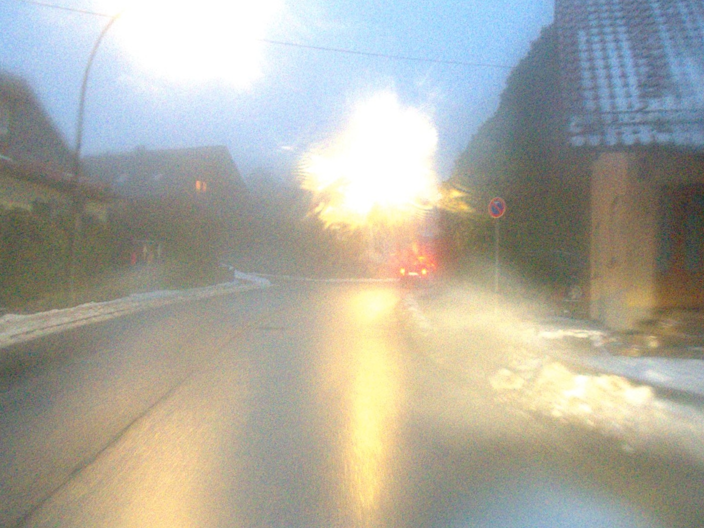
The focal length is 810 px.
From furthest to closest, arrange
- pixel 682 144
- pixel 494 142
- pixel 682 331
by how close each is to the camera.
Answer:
pixel 494 142
pixel 682 331
pixel 682 144

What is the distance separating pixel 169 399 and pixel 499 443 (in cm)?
357

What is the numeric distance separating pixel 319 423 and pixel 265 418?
1.74 feet

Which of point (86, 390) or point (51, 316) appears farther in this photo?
point (51, 316)

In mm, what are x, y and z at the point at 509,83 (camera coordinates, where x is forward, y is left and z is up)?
(28338, -5539, 6038)

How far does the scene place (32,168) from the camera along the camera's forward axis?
21369 mm

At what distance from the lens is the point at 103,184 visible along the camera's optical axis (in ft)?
82.7

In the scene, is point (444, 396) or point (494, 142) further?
point (494, 142)

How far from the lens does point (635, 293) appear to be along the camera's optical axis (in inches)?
532

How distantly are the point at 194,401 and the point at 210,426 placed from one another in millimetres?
1101

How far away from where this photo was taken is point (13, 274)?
57.5 ft

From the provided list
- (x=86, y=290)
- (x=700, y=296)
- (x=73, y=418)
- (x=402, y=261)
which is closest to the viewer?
(x=73, y=418)

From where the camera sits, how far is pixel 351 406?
27.7ft

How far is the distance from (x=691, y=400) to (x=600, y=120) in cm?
515

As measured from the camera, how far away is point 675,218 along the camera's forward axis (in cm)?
1365

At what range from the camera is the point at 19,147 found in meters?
22.4

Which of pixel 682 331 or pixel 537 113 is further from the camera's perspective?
pixel 537 113

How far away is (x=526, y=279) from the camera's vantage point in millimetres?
17895

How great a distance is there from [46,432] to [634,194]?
10289 mm

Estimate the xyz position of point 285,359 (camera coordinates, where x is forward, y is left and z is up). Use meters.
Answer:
(12.07, 1.00, -1.36)

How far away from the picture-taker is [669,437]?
6.85m

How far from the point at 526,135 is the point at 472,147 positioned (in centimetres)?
194

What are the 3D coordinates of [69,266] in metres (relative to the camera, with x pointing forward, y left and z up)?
(20.21, 7.08, -0.06)
